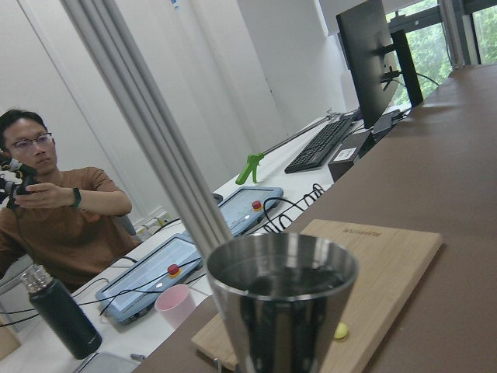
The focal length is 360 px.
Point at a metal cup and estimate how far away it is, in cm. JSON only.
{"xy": [282, 287], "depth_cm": 17.1}
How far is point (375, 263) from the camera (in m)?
0.527
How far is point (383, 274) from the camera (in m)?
0.502
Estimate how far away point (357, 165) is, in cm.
90.1
